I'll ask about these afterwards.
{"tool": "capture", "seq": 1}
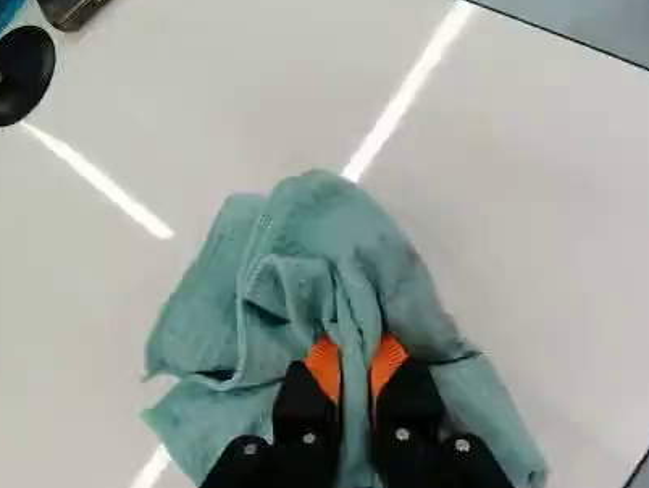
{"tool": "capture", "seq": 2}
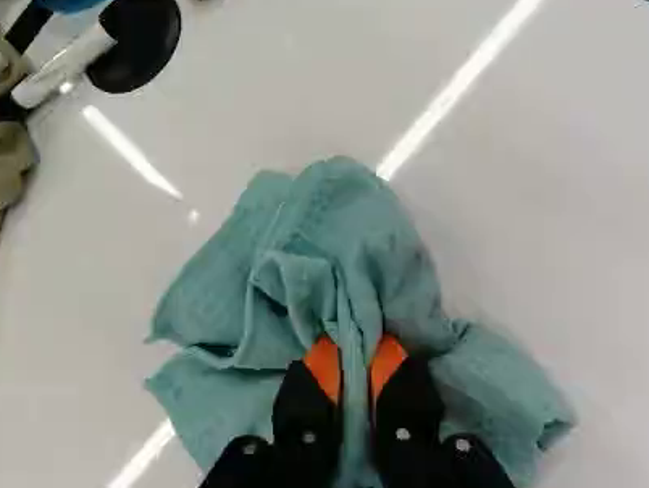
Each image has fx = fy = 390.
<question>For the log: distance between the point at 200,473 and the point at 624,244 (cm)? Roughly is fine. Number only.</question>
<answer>27</answer>
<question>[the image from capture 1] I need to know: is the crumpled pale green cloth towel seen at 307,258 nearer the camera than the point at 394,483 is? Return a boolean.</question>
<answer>false</answer>
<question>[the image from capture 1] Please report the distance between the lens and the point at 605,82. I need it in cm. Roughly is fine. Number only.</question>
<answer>20</answer>
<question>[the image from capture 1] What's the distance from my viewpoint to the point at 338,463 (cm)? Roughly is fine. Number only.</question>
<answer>12</answer>
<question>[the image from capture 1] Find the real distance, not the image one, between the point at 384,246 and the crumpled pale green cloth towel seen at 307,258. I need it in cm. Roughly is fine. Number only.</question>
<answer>3</answer>
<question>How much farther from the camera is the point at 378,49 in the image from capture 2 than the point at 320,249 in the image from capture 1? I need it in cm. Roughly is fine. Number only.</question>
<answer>8</answer>
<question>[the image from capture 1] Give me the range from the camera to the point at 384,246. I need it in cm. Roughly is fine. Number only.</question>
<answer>17</answer>
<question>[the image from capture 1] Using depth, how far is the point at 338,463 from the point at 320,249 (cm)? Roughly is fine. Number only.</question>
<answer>9</answer>
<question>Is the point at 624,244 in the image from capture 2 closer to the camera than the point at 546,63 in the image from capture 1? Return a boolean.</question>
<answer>true</answer>
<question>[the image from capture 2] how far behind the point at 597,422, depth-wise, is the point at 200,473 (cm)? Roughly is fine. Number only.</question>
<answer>5</answer>
